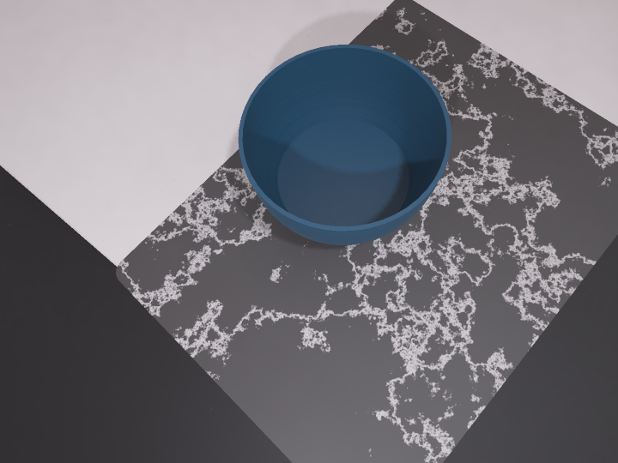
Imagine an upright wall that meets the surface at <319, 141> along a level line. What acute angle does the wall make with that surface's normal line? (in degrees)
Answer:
0°.
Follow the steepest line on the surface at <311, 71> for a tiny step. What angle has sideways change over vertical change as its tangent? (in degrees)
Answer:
4°.
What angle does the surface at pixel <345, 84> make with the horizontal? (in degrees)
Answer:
79°.
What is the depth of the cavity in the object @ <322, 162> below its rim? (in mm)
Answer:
96 mm.
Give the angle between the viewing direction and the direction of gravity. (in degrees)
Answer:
19°.
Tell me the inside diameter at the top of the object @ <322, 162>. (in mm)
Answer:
186 mm.
